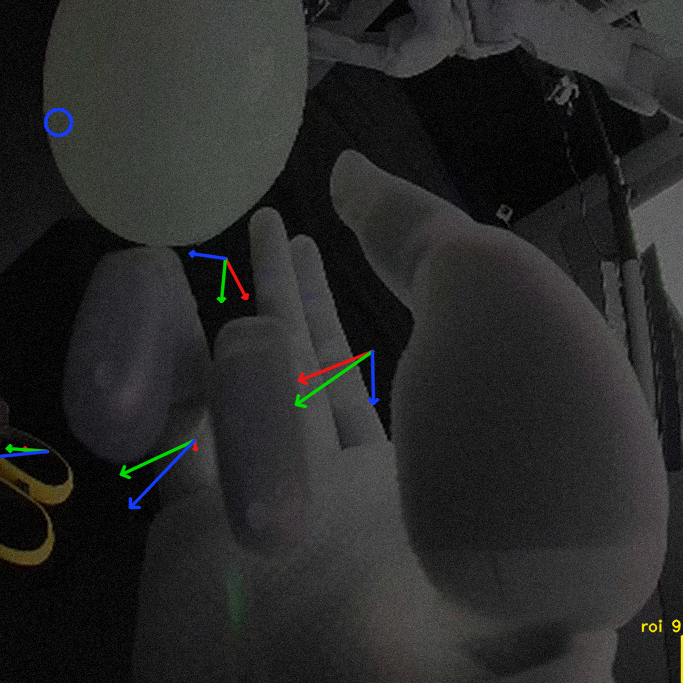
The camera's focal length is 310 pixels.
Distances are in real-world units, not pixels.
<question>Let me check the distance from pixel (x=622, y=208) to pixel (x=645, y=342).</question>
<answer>About 25.9 cm.</answer>
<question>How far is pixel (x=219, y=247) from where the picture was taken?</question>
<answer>I'd say 77.5 cm.</answer>
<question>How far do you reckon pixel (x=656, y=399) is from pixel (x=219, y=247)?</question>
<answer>About 102.5 cm, straight-line.</answer>
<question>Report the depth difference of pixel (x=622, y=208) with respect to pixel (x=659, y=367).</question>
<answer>9.4 cm.</answer>
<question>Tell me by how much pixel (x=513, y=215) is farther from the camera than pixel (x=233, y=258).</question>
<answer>Roughly 170.1 cm farther from the camera.</answer>
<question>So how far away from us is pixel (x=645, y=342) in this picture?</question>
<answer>About 39.5 cm from the camera.</answer>
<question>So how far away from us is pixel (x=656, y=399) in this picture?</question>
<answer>It's 36.1 cm away.</answer>
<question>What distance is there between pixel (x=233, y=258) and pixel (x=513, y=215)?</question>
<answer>Roughly 268.6 cm in a straight line.</answer>
